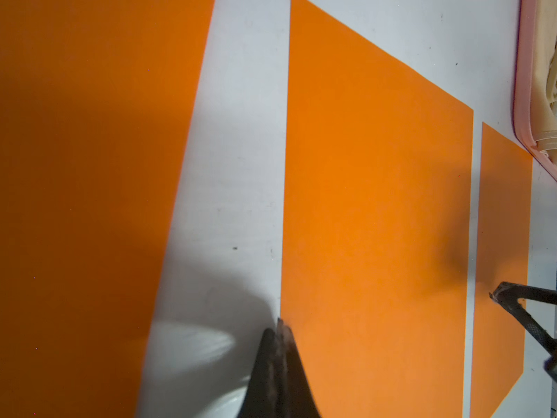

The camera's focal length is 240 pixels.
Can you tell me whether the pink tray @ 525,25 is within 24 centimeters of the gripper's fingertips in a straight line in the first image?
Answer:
nope
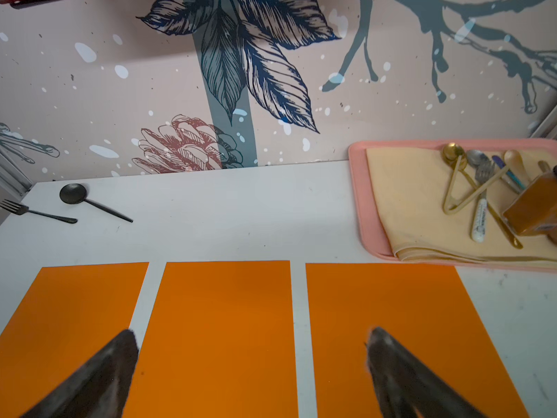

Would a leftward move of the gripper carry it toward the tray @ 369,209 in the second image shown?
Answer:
nope
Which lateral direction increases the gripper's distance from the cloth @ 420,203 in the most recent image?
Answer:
left
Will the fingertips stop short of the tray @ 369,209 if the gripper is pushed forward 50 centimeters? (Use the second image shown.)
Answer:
nope
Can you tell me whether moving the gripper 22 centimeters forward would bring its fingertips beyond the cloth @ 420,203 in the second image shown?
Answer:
nope
